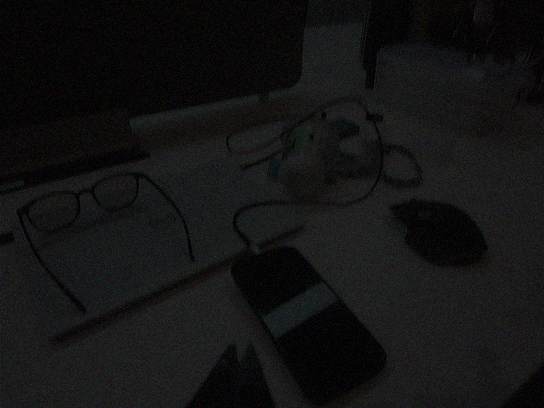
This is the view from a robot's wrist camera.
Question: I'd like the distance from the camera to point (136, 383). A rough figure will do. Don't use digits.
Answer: Thirty-one centimetres.

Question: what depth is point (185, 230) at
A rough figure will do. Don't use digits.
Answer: Forty-three centimetres.

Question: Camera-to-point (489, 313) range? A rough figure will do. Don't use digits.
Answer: Thirty-eight centimetres.

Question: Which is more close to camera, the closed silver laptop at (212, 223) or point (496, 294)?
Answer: Point (496, 294).

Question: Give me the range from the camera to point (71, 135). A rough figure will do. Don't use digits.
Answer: Sixty-five centimetres.

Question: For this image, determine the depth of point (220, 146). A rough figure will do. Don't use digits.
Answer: Seventy centimetres.

